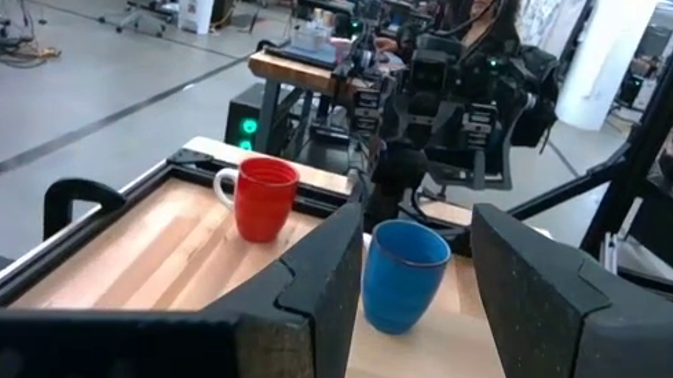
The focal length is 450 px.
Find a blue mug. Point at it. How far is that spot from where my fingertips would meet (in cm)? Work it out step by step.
Where the fingertips would meet: at (424, 224), depth ≈ 11.0 cm
Blue mug: at (402, 239), depth ≈ 51.7 cm
Ahead = object depth - fingertip depth = 51.7 - 11.0 = 40.7 cm
Right of the fingertips ≈ 1.3 cm
Down from the fingertips ≈ 8.9 cm
Distance = √(ahead² + right² + down²) = √(40.7² + 1.3² + 8.9²) = 41.7 cm
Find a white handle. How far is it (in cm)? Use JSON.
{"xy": [229, 172], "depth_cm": 64.1}
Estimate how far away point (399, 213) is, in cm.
76.4
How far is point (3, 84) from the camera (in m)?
2.894
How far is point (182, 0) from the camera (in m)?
5.294
